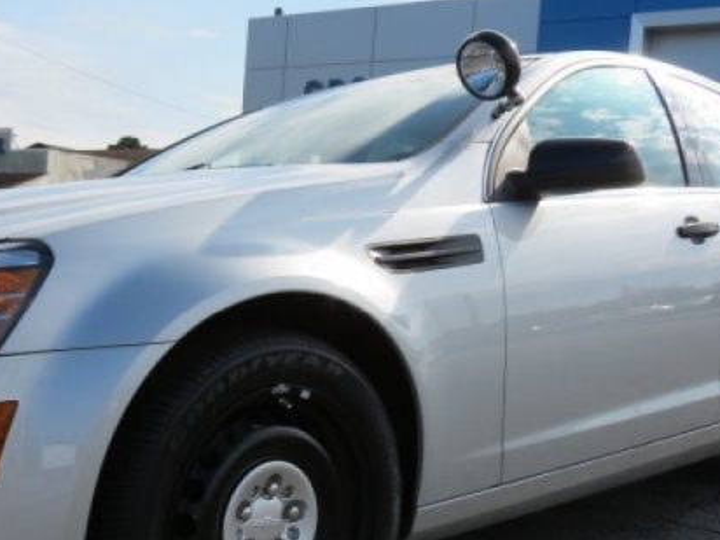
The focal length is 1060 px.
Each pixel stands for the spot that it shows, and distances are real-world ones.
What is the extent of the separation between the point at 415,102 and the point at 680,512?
1.95m

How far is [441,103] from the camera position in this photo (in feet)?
9.96

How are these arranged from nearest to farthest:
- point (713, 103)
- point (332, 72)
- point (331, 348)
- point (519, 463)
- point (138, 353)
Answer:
1. point (138, 353)
2. point (331, 348)
3. point (519, 463)
4. point (713, 103)
5. point (332, 72)

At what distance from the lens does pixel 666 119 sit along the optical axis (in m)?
3.67

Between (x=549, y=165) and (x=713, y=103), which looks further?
(x=713, y=103)

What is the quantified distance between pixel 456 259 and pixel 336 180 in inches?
14.0

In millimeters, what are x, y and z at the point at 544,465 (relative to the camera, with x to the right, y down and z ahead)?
(483, 519, 2861)

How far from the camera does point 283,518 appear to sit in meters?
2.24

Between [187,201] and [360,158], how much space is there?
0.68 meters

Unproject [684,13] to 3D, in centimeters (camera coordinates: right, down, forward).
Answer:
(646, -515, 2248)

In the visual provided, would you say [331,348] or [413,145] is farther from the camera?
[413,145]

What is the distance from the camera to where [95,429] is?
75.0 inches

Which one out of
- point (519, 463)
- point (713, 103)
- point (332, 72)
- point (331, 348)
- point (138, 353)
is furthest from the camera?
point (332, 72)

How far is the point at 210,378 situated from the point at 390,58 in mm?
27618

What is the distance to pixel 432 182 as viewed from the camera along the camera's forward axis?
8.75 ft

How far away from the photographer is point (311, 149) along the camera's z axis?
3.03m

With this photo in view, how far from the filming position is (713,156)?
380 cm

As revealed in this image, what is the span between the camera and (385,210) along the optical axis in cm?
252

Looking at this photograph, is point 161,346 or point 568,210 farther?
point 568,210

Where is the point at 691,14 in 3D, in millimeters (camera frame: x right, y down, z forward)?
(6579, -5100, 22414)

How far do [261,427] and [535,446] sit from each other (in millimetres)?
919

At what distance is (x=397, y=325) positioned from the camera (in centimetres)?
242

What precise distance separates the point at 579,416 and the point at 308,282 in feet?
3.44
